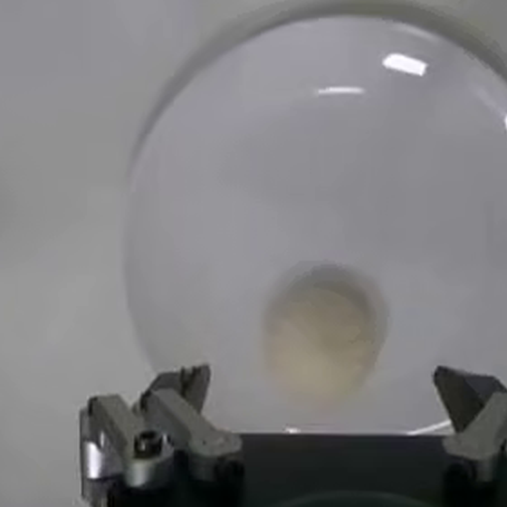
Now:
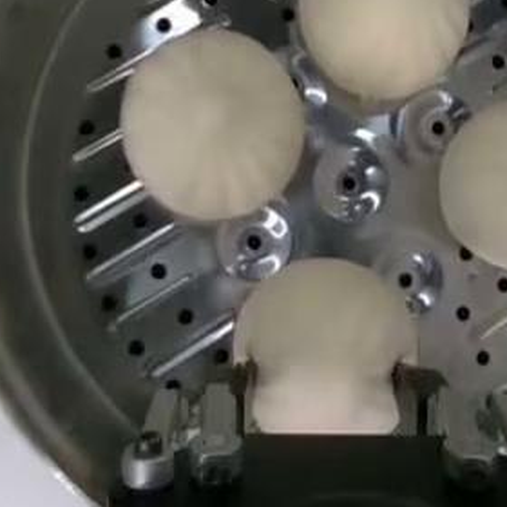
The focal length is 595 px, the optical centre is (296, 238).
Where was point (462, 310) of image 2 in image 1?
out of view
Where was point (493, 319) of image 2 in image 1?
out of view
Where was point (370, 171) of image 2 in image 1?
out of view
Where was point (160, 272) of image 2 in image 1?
out of view
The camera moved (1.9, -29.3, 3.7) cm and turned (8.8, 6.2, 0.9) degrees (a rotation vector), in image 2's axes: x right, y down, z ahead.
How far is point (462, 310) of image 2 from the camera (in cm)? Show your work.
Match in image 1: out of view, so can't triangulate
Depth by eye ≈ 28.3 cm
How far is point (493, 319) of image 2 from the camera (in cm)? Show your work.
Match in image 1: out of view, so can't triangulate
Depth by eye ≈ 28.0 cm
